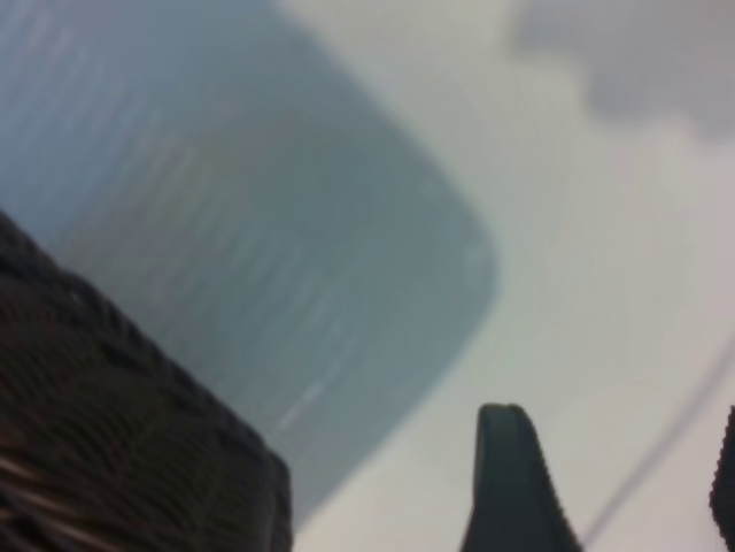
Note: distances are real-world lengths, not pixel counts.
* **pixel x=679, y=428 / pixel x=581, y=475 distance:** 48 millimetres
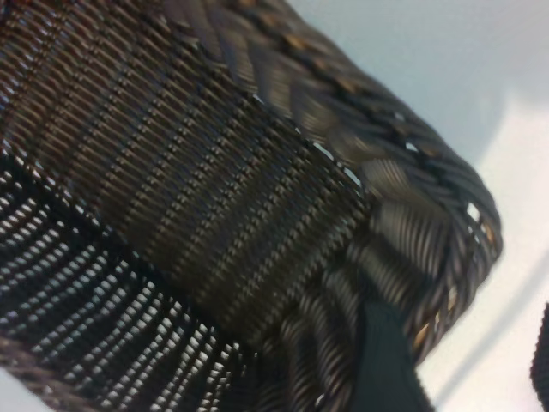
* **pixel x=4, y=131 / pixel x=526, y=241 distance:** 326 millimetres
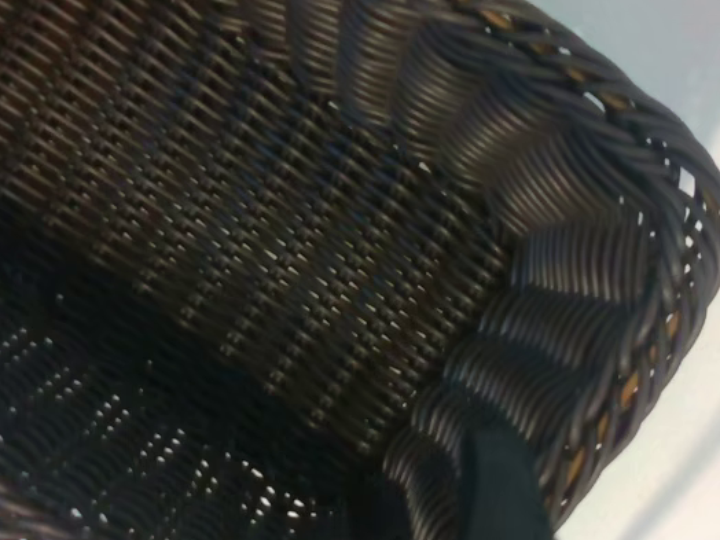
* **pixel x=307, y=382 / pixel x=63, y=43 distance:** 167 millimetres
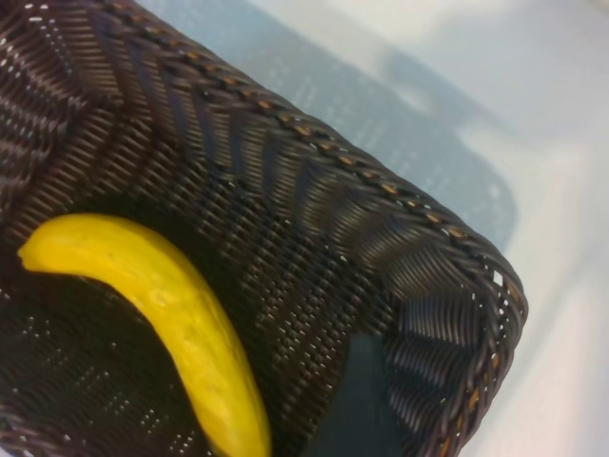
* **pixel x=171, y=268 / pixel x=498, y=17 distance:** 275 millimetres
